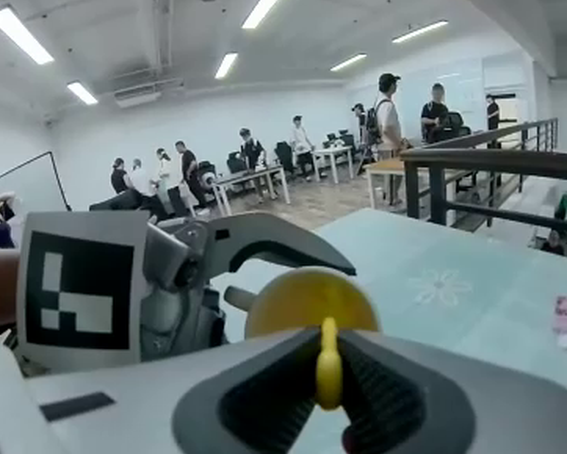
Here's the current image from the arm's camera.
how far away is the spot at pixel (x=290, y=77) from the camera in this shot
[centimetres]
Somewhere near 522.0 cm.

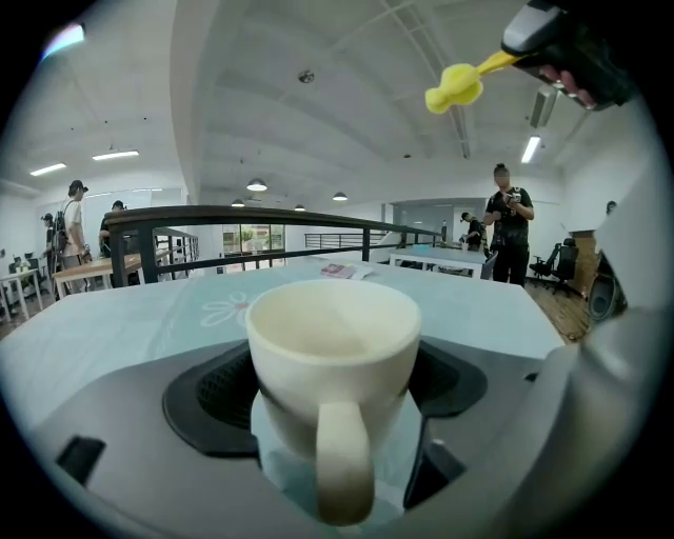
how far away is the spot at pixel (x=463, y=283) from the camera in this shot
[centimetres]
Somewhere near 39.8 cm.

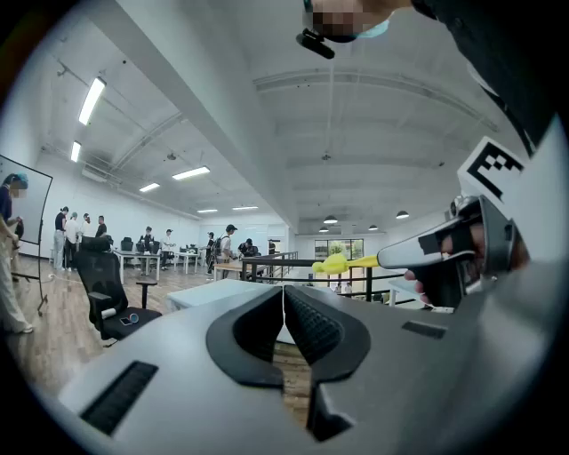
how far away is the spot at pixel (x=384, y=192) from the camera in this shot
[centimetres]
Somewhere near 482.7 cm.

